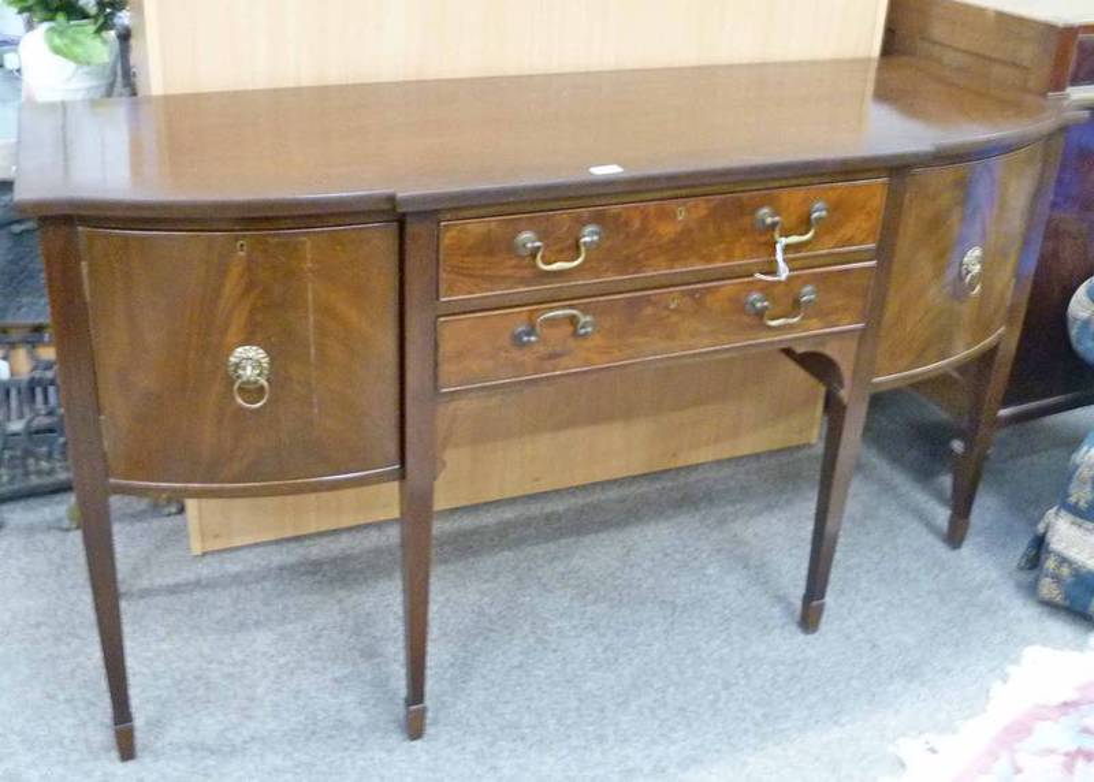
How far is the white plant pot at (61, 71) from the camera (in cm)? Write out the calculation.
Edges: (19, 62), (116, 62)
True span ≈ 13.7 cm
Span in pixels = 116 - 19 = 97 px
Focal length ≈ 1200 px
Distance from the camera = focal length × true span / span in pixels = 1200 × 13.7 / 97 = 169.5 cm
